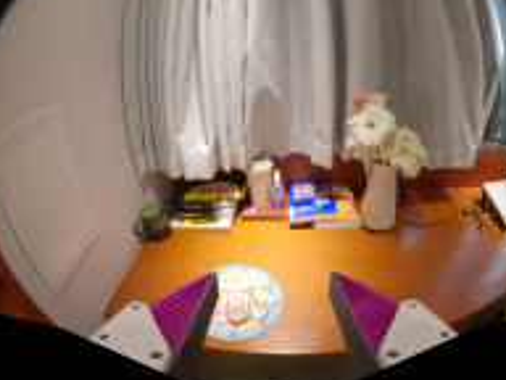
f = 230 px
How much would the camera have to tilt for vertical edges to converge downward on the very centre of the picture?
about 61°
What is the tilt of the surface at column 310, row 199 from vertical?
about 84°
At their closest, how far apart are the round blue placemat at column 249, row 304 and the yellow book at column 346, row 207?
about 218 mm
